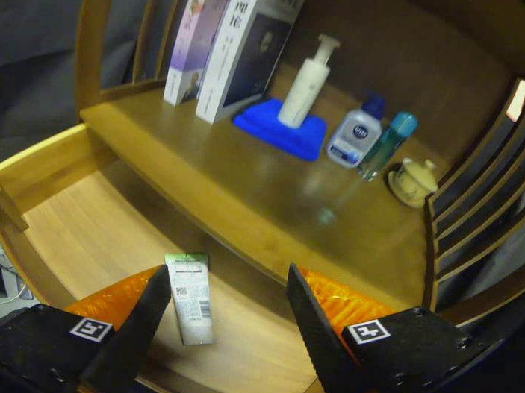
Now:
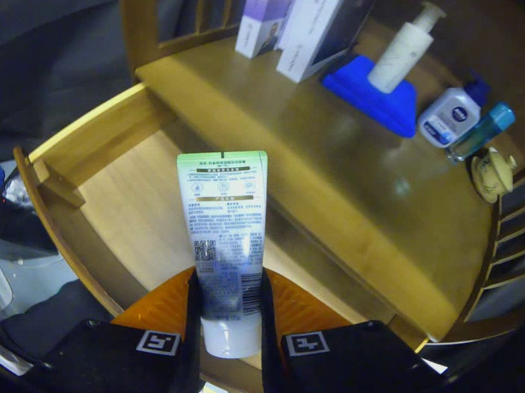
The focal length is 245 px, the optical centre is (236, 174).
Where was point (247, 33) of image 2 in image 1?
[172, 83]
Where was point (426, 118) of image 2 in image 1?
[331, 143]
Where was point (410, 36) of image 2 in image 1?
[308, 71]
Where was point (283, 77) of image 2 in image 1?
[200, 120]
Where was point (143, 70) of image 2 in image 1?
[86, 112]
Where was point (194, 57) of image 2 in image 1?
[129, 103]
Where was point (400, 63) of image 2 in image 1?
[301, 97]
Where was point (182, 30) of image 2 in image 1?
[124, 82]
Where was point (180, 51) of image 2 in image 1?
[118, 98]
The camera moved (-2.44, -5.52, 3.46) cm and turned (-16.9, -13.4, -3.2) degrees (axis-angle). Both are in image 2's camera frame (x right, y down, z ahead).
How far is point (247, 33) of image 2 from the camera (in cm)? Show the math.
Same point in image 1: (172, 83)
Lens distortion: too large to triangulate
Estimated depth: about 25.7 cm
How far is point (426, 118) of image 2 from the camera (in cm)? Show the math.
Same point in image 1: (331, 143)
Lens distortion: too large to triangulate
Estimated depth: about 25.3 cm
